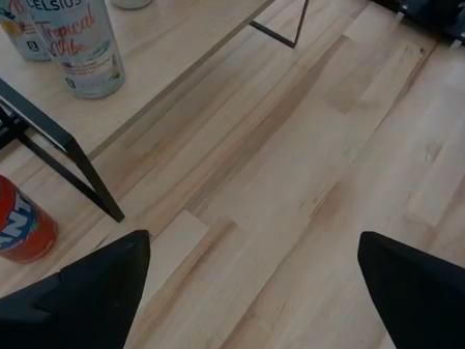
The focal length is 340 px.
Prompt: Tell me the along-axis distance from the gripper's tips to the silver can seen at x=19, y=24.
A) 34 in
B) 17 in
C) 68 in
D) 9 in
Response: D)

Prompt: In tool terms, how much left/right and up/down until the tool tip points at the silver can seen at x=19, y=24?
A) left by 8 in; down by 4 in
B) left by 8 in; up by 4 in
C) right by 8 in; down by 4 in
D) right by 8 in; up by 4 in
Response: B)

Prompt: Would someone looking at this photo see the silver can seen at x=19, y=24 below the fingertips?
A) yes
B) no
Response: B)

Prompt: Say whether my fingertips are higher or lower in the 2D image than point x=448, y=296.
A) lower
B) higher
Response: B)

